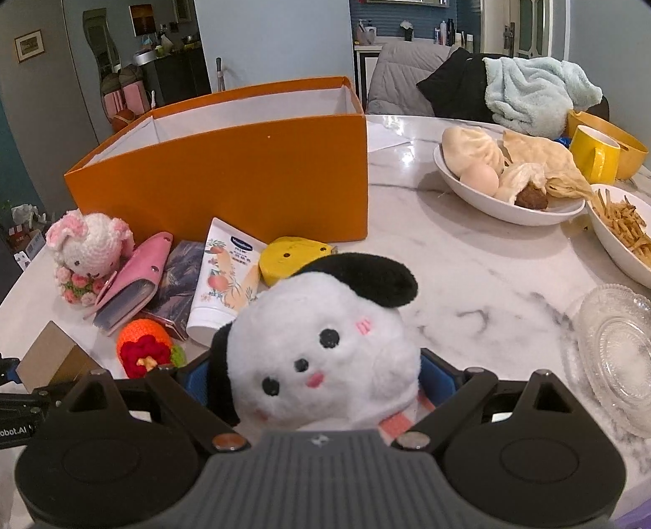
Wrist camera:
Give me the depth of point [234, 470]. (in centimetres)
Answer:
4 centimetres
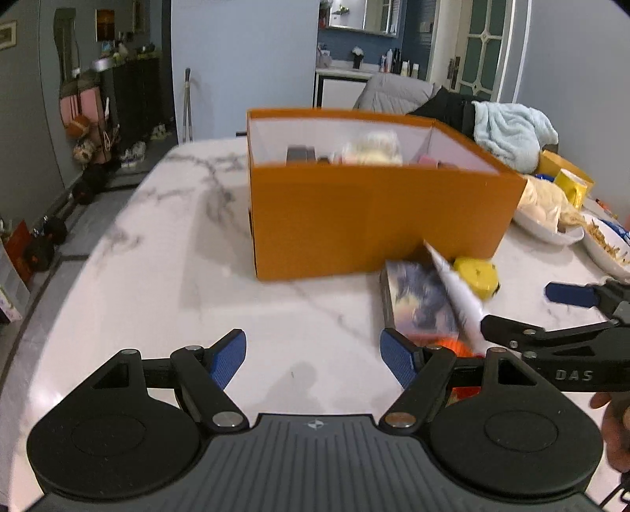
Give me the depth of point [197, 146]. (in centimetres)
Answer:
51 centimetres
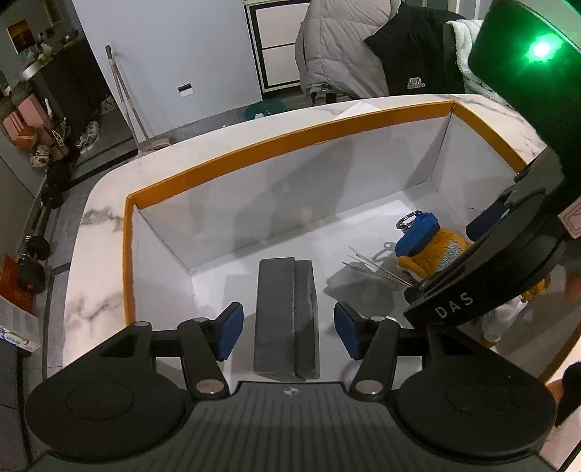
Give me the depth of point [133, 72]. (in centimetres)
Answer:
106 centimetres
